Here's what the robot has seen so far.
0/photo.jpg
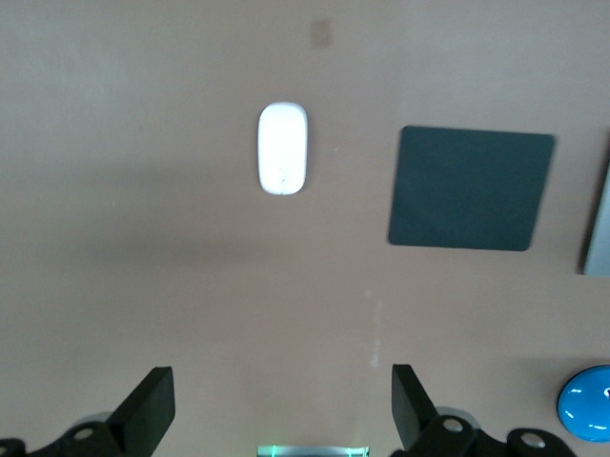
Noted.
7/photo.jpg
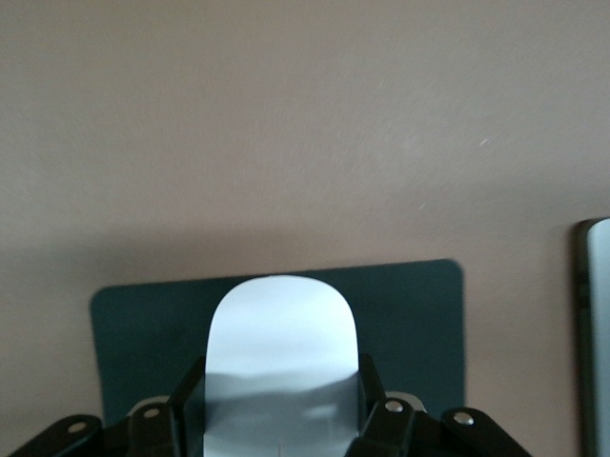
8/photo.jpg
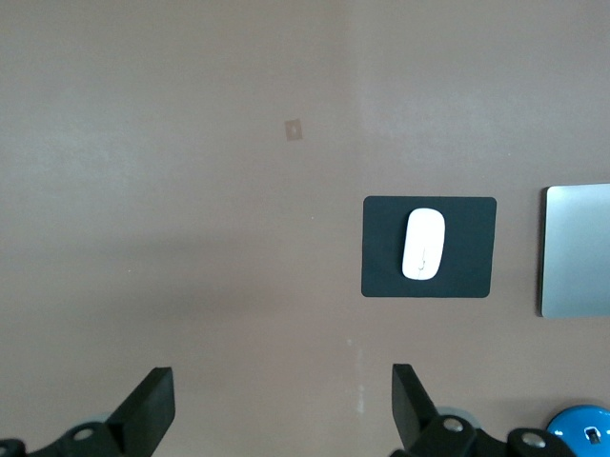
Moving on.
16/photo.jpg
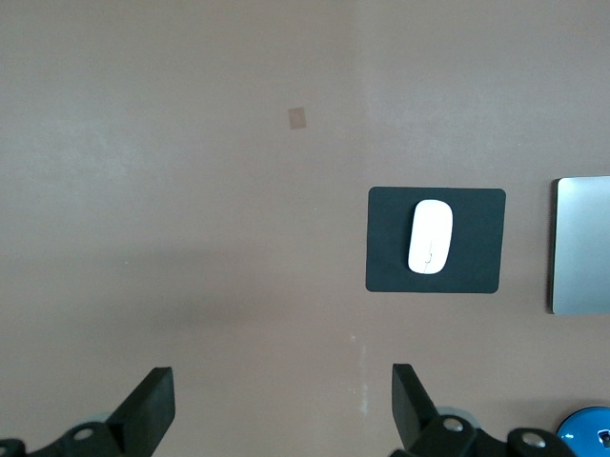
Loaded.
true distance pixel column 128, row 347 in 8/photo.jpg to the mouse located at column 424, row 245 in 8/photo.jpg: 0.51 m.
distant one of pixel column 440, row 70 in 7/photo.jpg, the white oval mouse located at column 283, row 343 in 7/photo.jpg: Pixel column 440, row 70 in 7/photo.jpg.
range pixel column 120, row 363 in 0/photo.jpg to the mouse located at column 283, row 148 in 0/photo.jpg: 0.42 m.
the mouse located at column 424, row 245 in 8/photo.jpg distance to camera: 0.57 m.
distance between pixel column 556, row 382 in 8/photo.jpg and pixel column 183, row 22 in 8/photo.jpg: 0.82 m.
